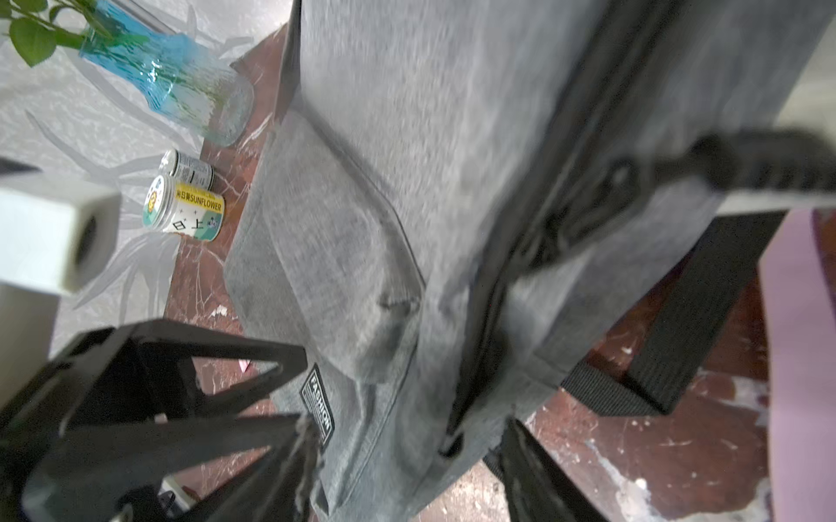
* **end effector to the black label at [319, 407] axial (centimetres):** 8
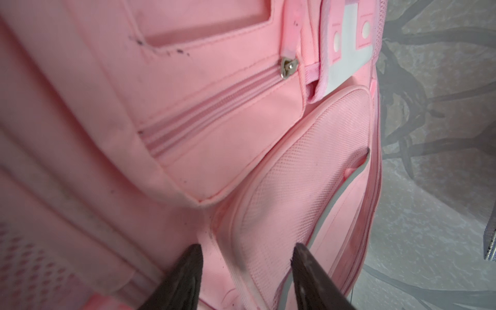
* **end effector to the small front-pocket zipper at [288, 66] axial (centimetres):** 5
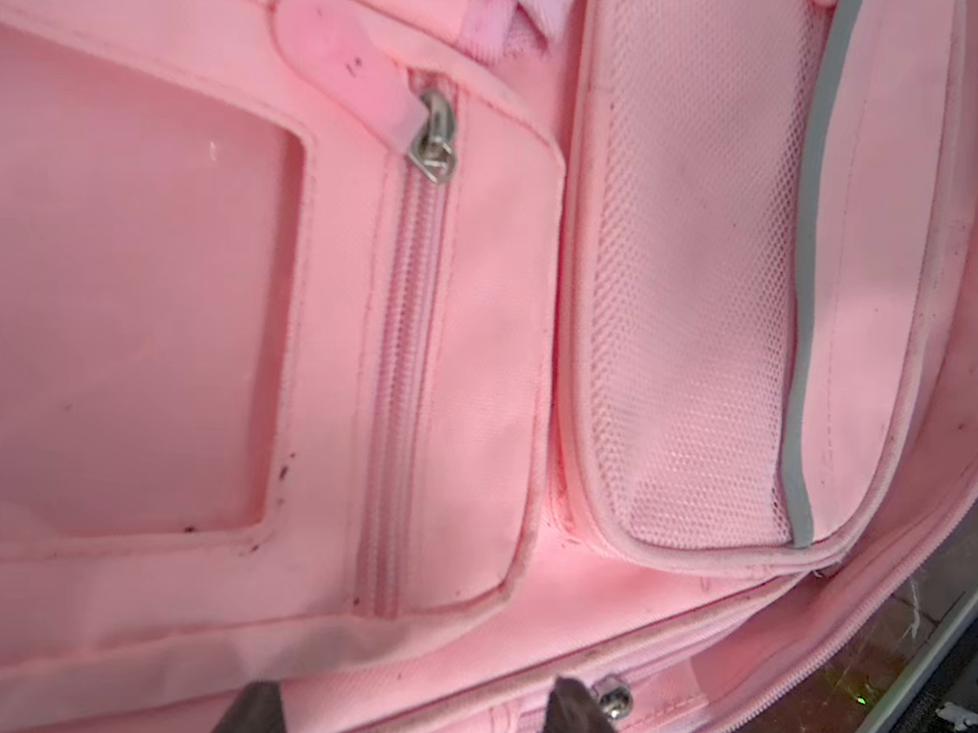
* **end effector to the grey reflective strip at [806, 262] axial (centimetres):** 10
